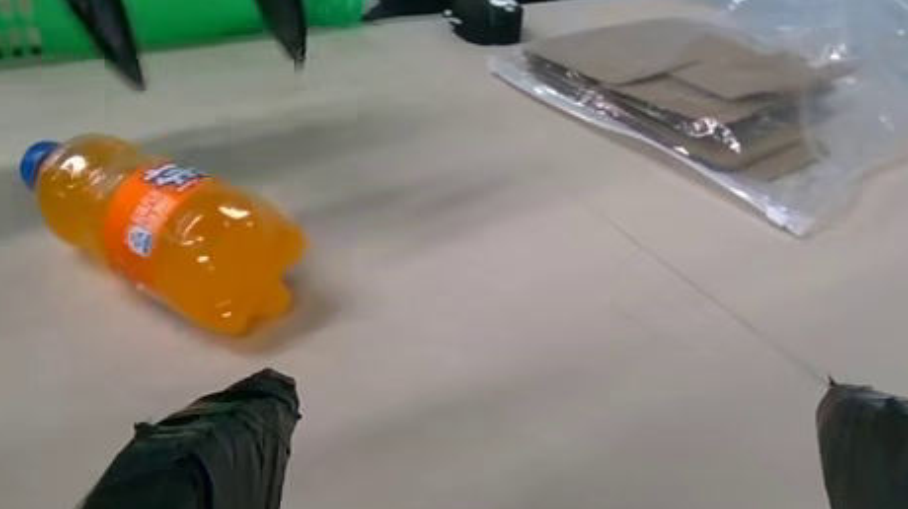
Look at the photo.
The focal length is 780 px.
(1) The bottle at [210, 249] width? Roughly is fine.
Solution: That'd be about 53 millimeters.
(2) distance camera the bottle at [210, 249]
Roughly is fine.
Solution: 312 millimeters from the camera.
